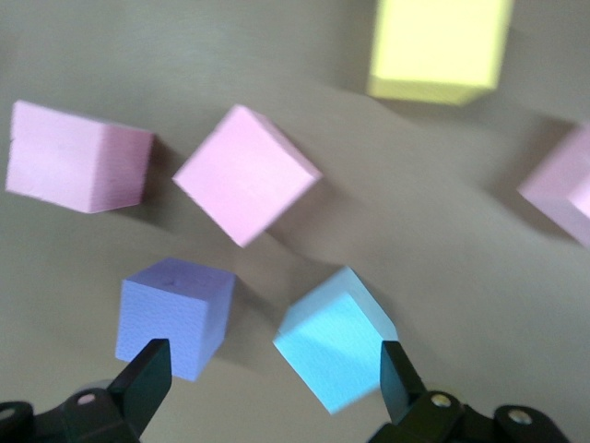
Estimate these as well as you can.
Q: Would a line sliding down from the top of the photo reach the yellow foam cube at (437, 48) before the pink block at (80, 163)?
A: Yes.
Q: After the wrist spins the camera 360 degrees about its viewing axis, where does the pink block at (80, 163) appear, left or right?
A: Left.
Q: Measuring horizontal pixel position from the image's left edge, is the yellow foam cube at (437, 48) farther from that edge than the pink foam cube at (558, 186)?
A: No.
Q: If you traced a finger across the picture starting from its left side, would it hit the blue block at (177, 300) after the pink foam cube at (558, 186)?
A: No.
Q: If this photo were rotated 90 degrees counterclockwise, would the pink block at (80, 163) end up nearer the bottom or top?
A: Bottom.
Q: If you extend the line from the yellow foam cube at (437, 48) through the blue block at (177, 300) beyond the blue block at (177, 300), does it keep heading right or left horizontally?
A: Left.
